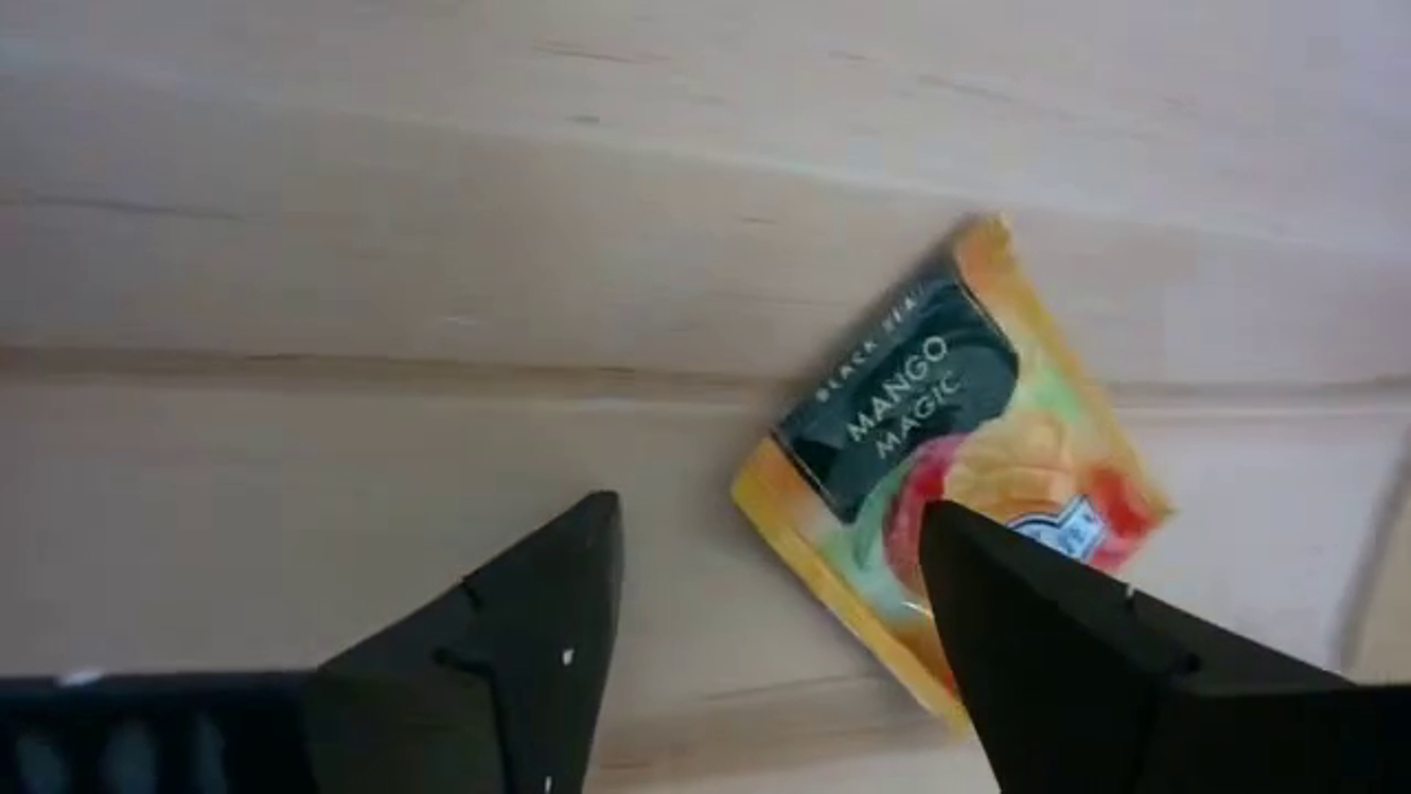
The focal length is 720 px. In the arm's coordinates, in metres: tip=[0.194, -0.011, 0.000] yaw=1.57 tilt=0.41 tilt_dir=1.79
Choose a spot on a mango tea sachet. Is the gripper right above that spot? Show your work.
Mango tea sachet: at (951, 451)
Going straight down, the gripper lands at: (775, 526)
Offset right in the picture ≈ 0.032 m
Offset up in the picture ≈ 0.009 m
Picture right, in the arm's axes = (cos(yaw), sin(yaw)) = (cos(1.57), sin(1.57)) = (0.001, 1.000)
Picture up, in the arm's axes = (-sin(yaw), cos(yaw)) = (-1.000, 0.001)
Move = offset right * picture right + offset up * picture up = 0.032 * (0.001, 1.000) + 0.009 * (-1.000, 0.001) = (-0.009, 0.032) m
New position = tip + move = (0.194, -0.011) + (-0.009, 0.032) = (0.185, 0.021) m
Length of the move = sqrt((-0.009)^2 + 0.032^2) = 0.033 m
Lined up (within 0.02 m)? 0.033 >= 0.02, so no
